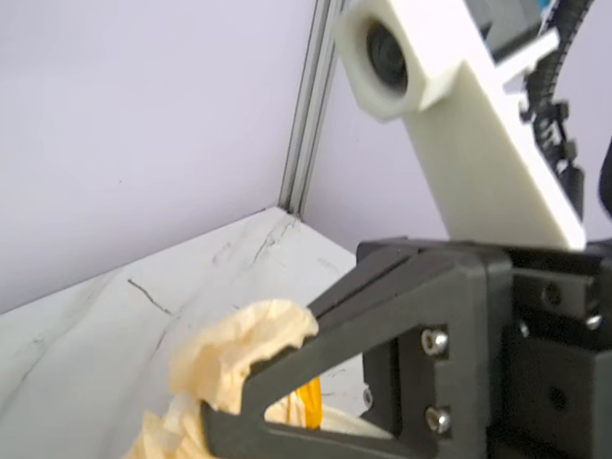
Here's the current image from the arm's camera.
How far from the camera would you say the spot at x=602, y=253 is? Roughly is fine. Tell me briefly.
Close to 13 cm.

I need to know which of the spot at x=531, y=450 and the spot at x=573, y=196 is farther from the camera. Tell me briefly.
Farther: the spot at x=573, y=196

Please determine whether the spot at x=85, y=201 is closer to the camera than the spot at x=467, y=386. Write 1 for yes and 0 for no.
0

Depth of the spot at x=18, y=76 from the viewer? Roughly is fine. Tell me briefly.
Roughly 45 cm.

